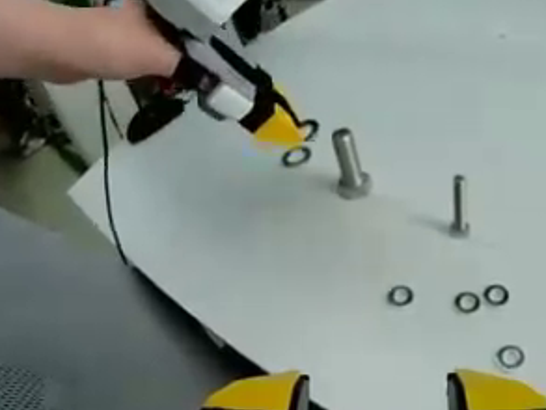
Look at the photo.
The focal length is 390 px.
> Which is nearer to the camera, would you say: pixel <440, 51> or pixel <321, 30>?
Pixel <440, 51>
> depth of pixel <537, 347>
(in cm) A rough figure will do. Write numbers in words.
Twenty-one centimetres
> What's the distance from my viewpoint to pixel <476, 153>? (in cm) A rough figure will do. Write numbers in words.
Thirty-six centimetres
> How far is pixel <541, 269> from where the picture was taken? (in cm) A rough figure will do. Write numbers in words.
Twenty-five centimetres
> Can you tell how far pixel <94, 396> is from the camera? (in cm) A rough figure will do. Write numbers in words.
Thirty-one centimetres
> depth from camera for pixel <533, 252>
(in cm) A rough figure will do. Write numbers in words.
Twenty-six centimetres
